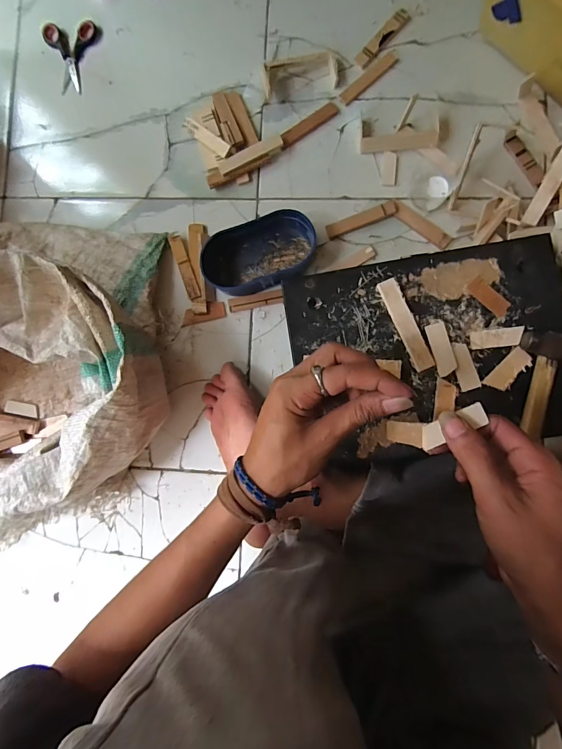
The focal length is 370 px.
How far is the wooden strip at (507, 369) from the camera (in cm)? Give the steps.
Endpoints: (526, 352), (491, 387)
Physical span ≈ 4.9 cm
Span in the image = √((526 − 491)² + (387 − 352)²) = 49 px
Distance = focal length × physical span / span in the image = 370 × 4.9 / 49 = 37.0 cm
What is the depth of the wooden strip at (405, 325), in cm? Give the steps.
Endpoints: (385, 280), (427, 369)
Physical span ≈ 10.1 cm
Span in the image = √((427 − 385)² + (369 − 280)²) = 98 px
Distance = focal length × physical span / span in the image = 370 × 10.1 / 98 = 38.1 cm
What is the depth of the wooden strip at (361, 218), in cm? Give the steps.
Endpoints: (326, 234), (397, 206)
Physical span ≈ 10.5 cm
Span in the image = √((397 − 326)² + (234 − 206)²) = 76 px
Distance = focal length × physical span / span in the image = 370 × 10.5 / 76 = 51.1 cm
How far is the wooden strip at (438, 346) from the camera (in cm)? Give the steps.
Endpoints: (433, 322), (449, 375)
Physical span ≈ 5.5 cm
Span in the image = √((449 − 433)² + (375 − 322)²) = 55 px
Distance = focal length × physical span / span in the image = 370 × 5.5 / 55 = 37.0 cm
